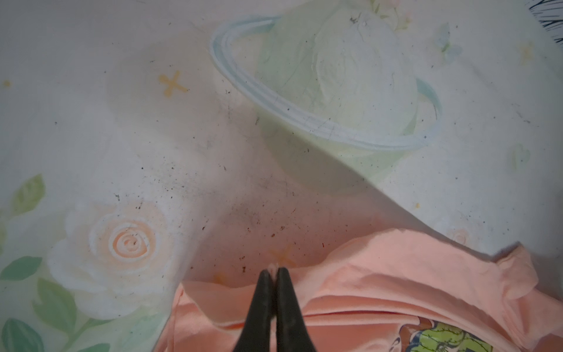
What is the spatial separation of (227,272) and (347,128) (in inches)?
7.28

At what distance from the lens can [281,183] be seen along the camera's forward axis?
0.20 metres

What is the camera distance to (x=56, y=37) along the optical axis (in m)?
0.15

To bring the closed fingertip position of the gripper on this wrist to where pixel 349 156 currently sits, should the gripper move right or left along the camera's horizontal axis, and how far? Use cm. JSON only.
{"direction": "right", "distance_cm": 8.3}

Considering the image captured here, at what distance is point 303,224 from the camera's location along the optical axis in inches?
8.14

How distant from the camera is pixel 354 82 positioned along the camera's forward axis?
21.5cm

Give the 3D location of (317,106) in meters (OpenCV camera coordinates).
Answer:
(0.044, -0.062, 0.205)

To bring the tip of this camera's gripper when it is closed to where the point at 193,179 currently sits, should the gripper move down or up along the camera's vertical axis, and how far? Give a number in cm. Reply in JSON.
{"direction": "up", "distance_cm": 4.2}

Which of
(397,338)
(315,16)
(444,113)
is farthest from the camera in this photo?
(444,113)

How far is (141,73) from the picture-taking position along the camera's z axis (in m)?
0.17

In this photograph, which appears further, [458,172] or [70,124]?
[458,172]

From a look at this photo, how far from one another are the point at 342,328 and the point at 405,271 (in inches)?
3.91

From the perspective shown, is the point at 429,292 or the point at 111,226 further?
the point at 429,292

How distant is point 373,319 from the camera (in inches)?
8.45

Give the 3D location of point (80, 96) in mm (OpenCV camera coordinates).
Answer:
(-154, -54, 157)

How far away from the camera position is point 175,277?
0.18 meters

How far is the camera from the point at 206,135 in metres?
0.18

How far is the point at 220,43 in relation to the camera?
18.0cm

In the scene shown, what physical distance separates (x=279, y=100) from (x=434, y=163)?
209 millimetres

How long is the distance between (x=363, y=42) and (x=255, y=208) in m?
0.20

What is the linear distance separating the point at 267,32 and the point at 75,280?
0.857 feet

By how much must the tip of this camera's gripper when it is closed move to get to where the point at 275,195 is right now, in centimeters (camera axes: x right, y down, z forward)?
(0.2, -2.7, 10.4)

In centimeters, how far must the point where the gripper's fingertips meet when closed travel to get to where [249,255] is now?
10.7

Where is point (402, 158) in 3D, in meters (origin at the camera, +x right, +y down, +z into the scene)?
(0.151, -0.013, 0.234)

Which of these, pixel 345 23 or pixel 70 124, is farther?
pixel 345 23

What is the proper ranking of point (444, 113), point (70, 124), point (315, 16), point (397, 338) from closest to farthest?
point (70, 124) < point (315, 16) < point (397, 338) < point (444, 113)

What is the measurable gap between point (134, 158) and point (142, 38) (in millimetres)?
95
